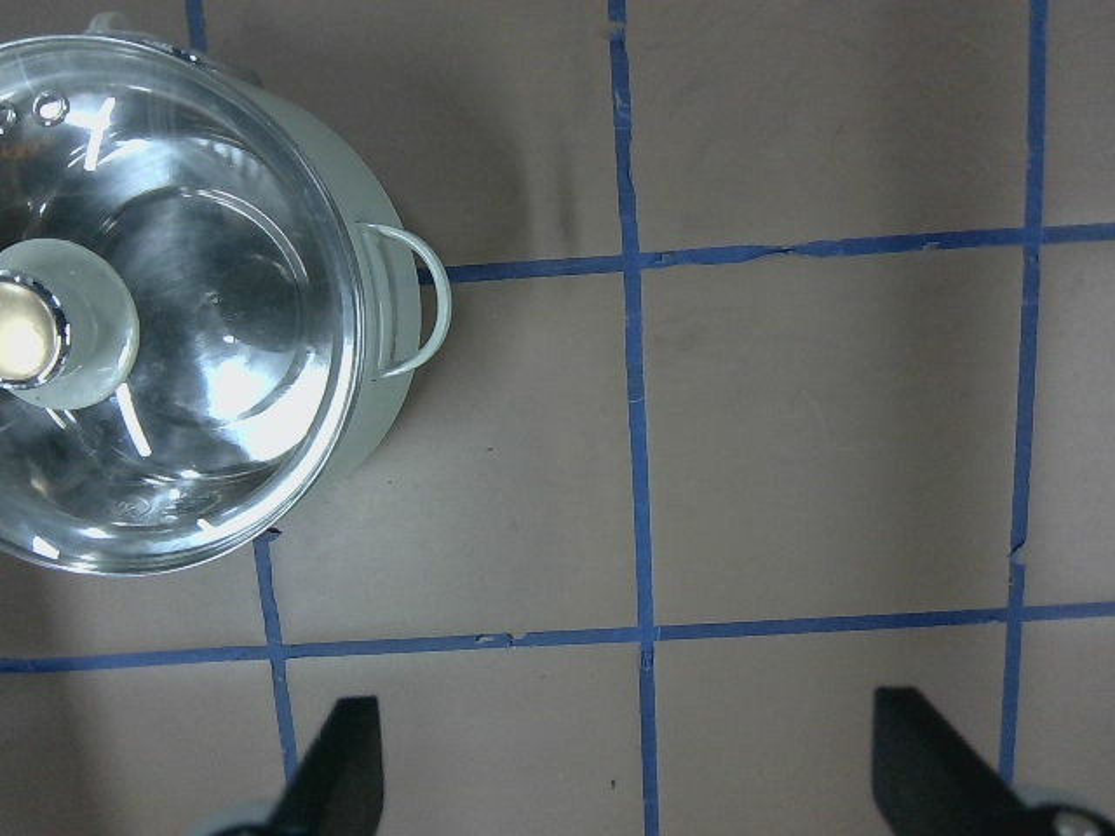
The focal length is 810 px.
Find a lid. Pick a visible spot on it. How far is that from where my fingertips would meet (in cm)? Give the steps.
Where the fingertips would meet: at (622, 715), depth: about 16.0 cm
Lid: at (164, 201), depth: about 41.7 cm
Ahead = object depth - fingertip depth = 41.7 - 16.0 = 25.7 cm
Right of the fingertips: about -22.0 cm
Down from the fingertips: about -17.0 cm
Straight-line distance = sqrt(ahead^2 + right^2 + down^2) = sqrt(25.7^2 + (-22.0)^2 + (-17.0)^2) = 37.9 cm
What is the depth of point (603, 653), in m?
0.53
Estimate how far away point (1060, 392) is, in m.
0.49
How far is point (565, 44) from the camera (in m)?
0.46
